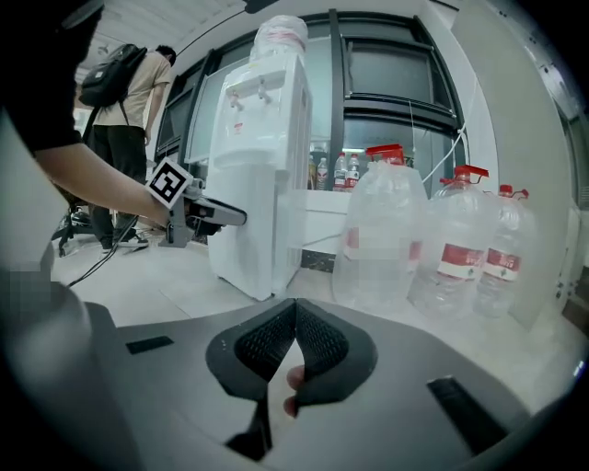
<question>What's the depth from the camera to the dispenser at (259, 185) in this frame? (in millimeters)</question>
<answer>303 mm</answer>
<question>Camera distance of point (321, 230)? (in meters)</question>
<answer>0.611 m</answer>
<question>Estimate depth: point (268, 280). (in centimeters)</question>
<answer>36.2 cm</answer>
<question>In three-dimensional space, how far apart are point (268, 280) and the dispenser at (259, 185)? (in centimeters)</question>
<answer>24.5 cm</answer>
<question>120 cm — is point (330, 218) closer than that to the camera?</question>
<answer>Yes</answer>
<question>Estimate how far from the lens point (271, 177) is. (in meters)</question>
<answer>0.315 m</answer>
